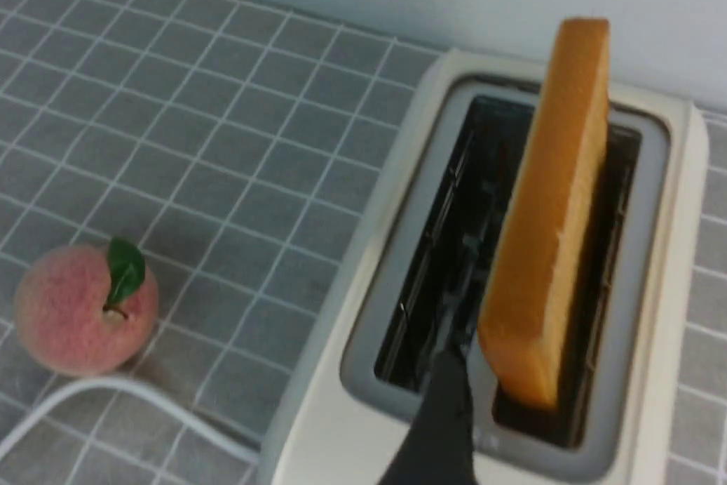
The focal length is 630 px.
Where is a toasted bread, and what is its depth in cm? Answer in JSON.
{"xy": [552, 212], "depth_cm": 18.9}
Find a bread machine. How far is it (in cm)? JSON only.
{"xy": [362, 373], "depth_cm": 22.6}
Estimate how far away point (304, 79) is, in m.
0.533
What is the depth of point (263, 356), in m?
0.410
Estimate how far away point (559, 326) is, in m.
0.199
